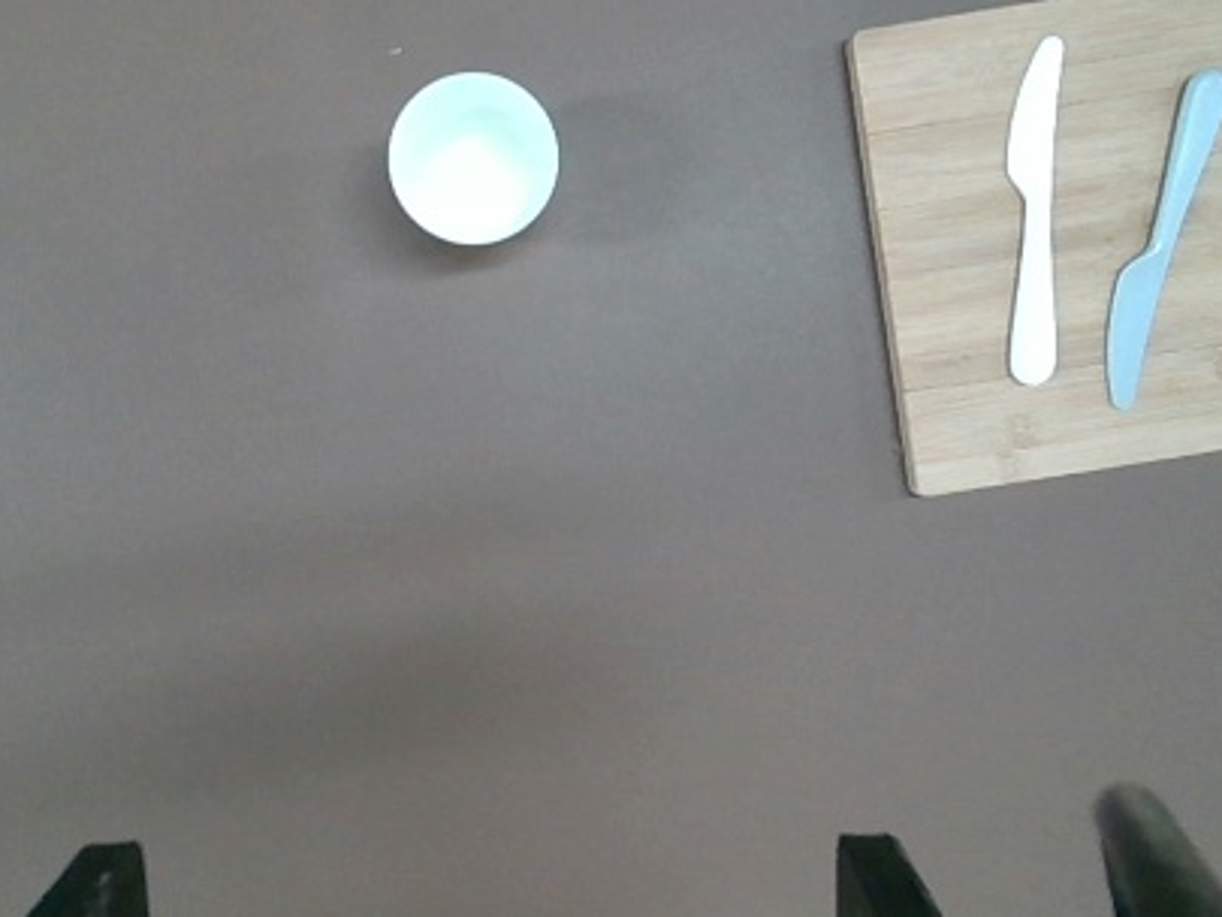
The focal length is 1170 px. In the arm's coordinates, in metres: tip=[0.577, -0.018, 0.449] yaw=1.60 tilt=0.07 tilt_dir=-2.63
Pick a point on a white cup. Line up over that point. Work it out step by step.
White cup: pixel (472, 152)
Where the gripper would land: (567, 495)
Offset right in the picture ~ -0.039 m
Offset up in the picture ~ 0.167 m
Picture right, in the arm's axes = (cos(yaw), sin(yaw)) = (cos(1.60), sin(1.60)) = (-0.029, 1.000)
Picture up, in the arm's axes = (-sin(yaw), cos(yaw)) = (-1.000, -0.029)
Move = offset right * picture right + offset up * picture up = -0.039 * (-0.029, 1.000) + 0.167 * (-1.000, -0.029) = (-0.166, -0.044) m
New position = tip + move = (0.577, -0.018) + (-0.166, -0.044) = (0.411, -0.062) m
Length of the move = sqrt((-0.166)**2 + (-0.044)**2) = 0.172 m
Lined up before moving (within 0.02 m)? 0.172 >= 0.02, so no
